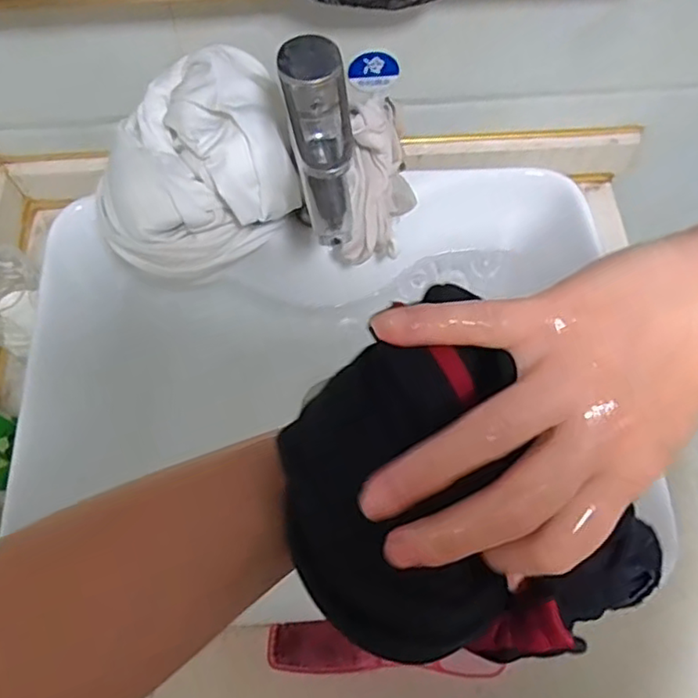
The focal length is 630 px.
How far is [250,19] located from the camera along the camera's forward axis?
54.9cm

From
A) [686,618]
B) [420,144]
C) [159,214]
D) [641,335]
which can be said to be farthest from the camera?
[420,144]

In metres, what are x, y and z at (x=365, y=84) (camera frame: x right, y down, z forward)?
(0.016, -0.256, 0.606)

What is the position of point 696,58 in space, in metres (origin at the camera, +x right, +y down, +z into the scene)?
(0.414, -0.347, 0.748)

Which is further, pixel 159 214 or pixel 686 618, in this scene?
pixel 686 618

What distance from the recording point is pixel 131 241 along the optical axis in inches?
19.77

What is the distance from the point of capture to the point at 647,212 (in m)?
0.833

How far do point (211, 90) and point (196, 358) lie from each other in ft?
0.760

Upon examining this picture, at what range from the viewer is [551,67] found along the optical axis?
621 mm

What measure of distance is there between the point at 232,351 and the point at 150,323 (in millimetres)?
81

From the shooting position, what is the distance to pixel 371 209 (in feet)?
1.621

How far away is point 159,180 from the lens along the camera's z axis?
480 mm

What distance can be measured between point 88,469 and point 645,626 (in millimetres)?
491

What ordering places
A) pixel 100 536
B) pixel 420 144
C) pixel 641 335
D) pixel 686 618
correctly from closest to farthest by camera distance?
pixel 641 335 → pixel 100 536 → pixel 686 618 → pixel 420 144

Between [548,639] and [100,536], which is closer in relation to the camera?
[100,536]

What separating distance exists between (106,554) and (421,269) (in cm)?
45.7

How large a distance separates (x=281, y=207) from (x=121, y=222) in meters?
0.128

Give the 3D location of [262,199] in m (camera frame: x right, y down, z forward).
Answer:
(-0.067, -0.117, 0.488)

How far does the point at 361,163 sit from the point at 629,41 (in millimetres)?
323

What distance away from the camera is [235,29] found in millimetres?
553

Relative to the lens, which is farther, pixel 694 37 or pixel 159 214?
pixel 694 37

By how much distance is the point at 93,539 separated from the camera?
22.6 centimetres

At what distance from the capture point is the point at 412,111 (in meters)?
0.666
